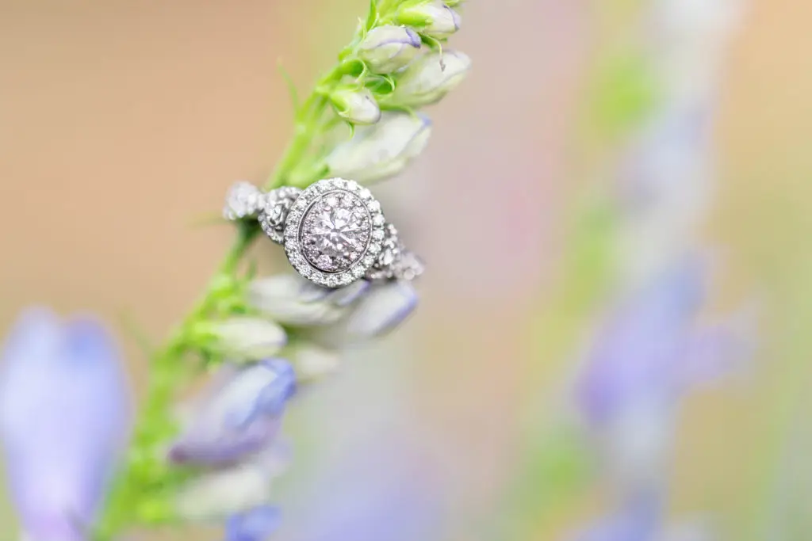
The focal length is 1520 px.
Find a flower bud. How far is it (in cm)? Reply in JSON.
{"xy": [235, 415], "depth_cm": 14.5}
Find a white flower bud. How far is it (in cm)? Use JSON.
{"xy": [231, 487], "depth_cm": 15.0}
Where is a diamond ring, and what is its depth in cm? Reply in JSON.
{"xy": [327, 230], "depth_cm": 14.5}
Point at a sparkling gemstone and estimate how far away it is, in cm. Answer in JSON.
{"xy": [335, 231], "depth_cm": 14.5}
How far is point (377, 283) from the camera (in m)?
0.145
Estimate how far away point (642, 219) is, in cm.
20.6
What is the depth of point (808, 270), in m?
0.216
